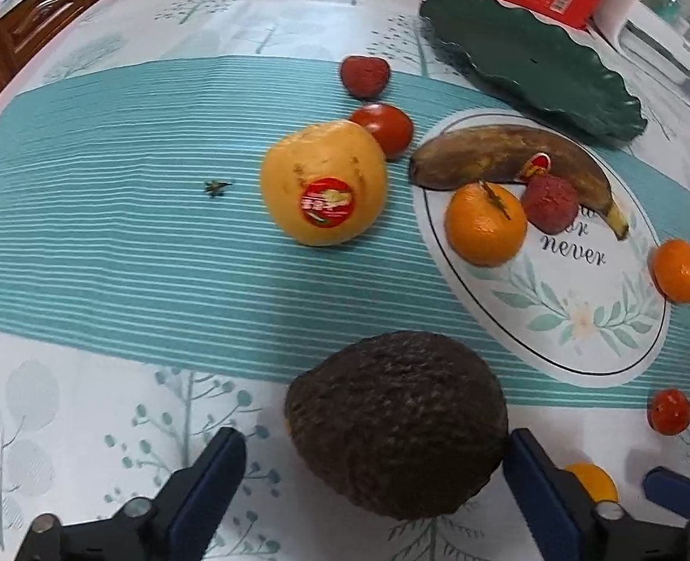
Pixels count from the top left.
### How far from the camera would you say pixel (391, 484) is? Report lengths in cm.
Somewhere near 9 cm.

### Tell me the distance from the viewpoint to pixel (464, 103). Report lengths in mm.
The camera is 240 mm from pixel (464, 103).

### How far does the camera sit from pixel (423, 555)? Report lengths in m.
It's about 0.12 m away.

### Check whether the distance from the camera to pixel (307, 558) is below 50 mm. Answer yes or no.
no

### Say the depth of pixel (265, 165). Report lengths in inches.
It's 5 in away.

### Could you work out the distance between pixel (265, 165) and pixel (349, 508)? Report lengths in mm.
About 138 mm, straight-line.

